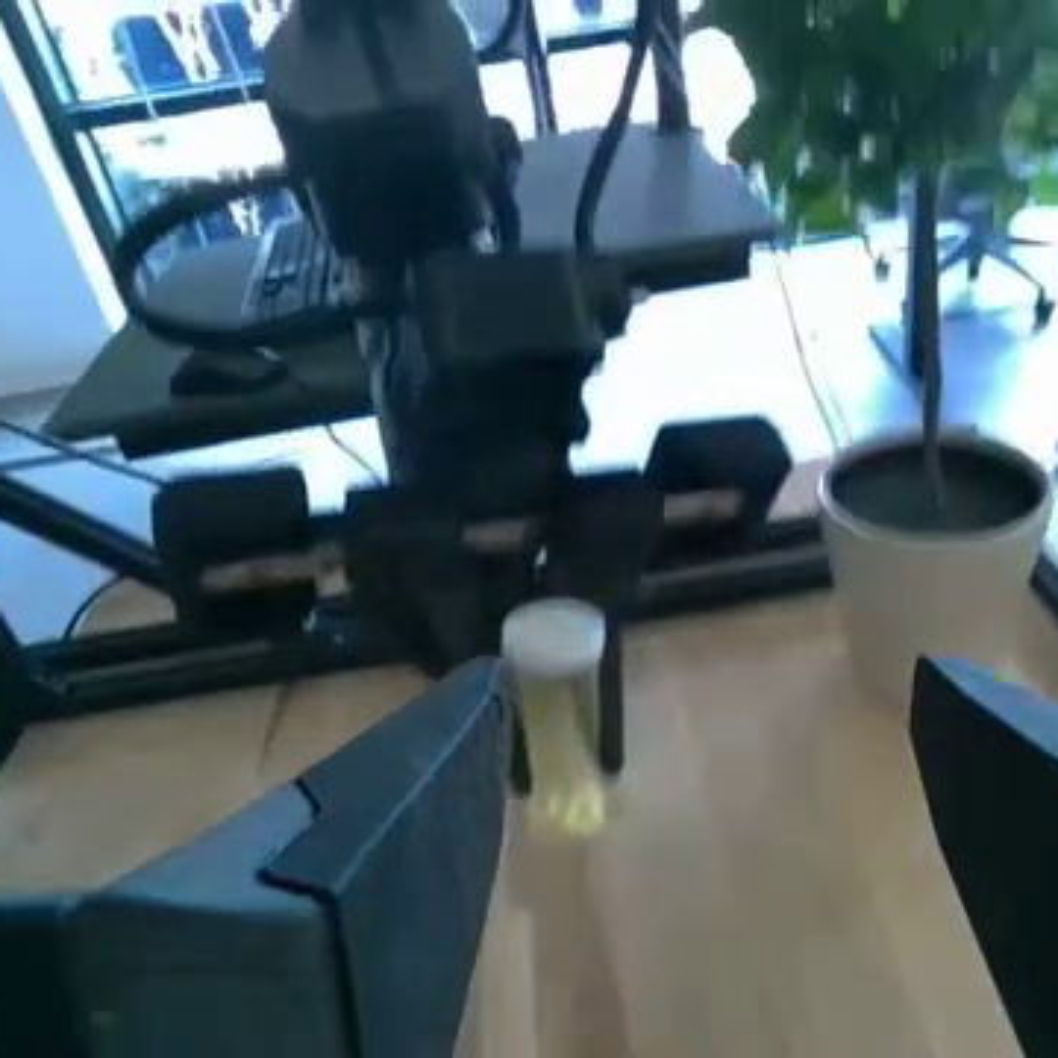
How far should the jaws open to grab the white cap at column 548, row 633?
Answer: 1.2 in
How far does the camera sit from the white cap at column 548, row 633?
Answer: 10.7 in
